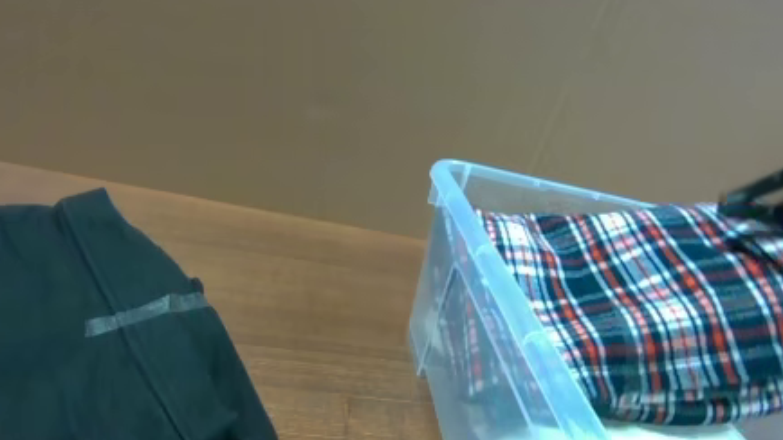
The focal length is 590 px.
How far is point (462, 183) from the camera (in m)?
0.421
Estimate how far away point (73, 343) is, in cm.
30.3
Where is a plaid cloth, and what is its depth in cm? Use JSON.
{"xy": [679, 293], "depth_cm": 34.7}
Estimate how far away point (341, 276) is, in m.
0.528
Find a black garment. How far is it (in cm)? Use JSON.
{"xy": [56, 368], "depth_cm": 28.9}
